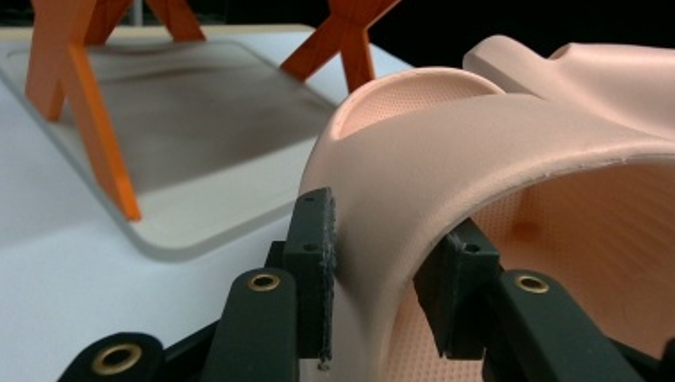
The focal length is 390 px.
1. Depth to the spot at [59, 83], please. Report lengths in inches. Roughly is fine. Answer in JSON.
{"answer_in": 8}
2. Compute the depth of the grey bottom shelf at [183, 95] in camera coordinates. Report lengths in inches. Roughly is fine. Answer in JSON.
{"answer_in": 13}
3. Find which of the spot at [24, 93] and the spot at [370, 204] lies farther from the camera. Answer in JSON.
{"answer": "spot at [24, 93]"}
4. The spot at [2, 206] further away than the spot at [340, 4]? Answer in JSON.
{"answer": false}
